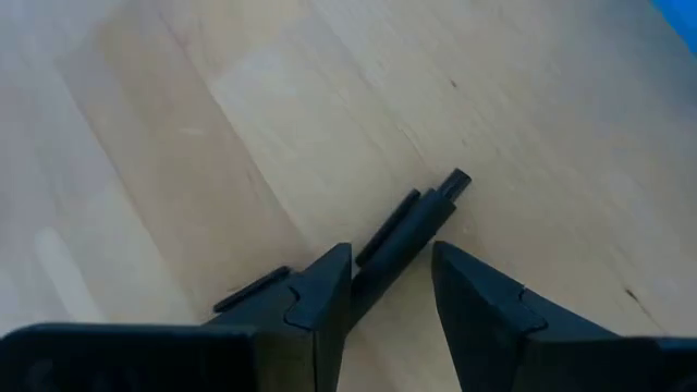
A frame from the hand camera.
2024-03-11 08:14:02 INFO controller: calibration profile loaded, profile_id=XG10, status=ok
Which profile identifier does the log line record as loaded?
The log line records the profile identifier XG10.
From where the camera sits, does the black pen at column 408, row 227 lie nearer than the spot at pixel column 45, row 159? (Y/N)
Y
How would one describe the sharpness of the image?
Somewhat soft, with limited fine detail
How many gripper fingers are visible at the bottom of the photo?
There are two gripper fingers visible.
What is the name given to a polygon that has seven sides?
A heptagon
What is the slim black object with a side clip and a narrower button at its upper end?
A pen
